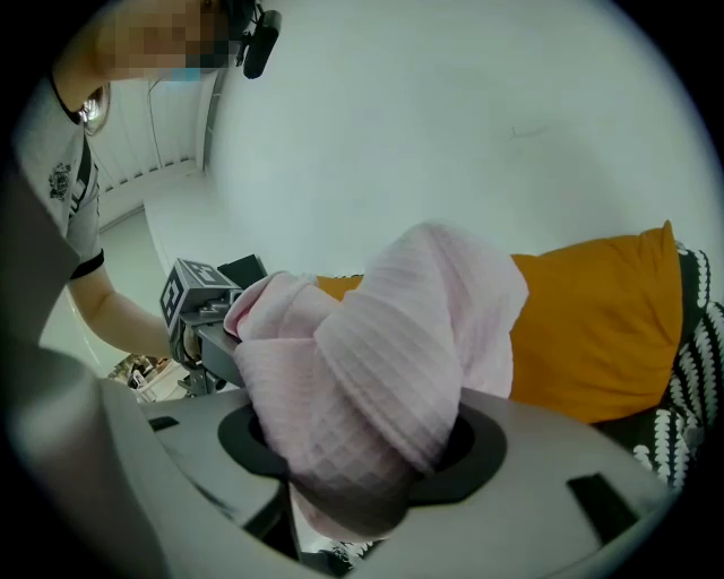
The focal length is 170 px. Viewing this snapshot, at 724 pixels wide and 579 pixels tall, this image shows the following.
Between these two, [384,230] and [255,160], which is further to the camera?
[255,160]

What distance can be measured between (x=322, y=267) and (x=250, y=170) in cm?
100.6

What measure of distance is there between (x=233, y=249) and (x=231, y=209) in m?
0.701

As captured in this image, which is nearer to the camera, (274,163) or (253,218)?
(274,163)

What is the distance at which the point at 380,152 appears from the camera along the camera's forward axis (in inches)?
17.63

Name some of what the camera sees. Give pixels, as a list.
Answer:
- cloth (385,362)

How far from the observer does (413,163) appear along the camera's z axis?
1.364ft

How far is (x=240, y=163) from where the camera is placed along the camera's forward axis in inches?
42.18

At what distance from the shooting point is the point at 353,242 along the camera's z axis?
691mm

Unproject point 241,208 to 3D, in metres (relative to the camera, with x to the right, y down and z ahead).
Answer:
(-1.177, -0.758, 1.374)

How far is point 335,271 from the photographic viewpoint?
2.808 feet

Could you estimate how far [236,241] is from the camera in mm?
1855

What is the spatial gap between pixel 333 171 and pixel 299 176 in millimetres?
253

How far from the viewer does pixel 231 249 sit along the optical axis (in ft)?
6.823

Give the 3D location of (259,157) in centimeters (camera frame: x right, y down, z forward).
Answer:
(-68.4, -85.8, 87.3)

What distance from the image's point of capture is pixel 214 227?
1.957 meters

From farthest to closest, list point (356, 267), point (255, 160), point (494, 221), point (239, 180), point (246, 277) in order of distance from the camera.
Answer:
point (246, 277) → point (239, 180) → point (255, 160) → point (356, 267) → point (494, 221)

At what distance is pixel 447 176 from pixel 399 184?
5.61 inches
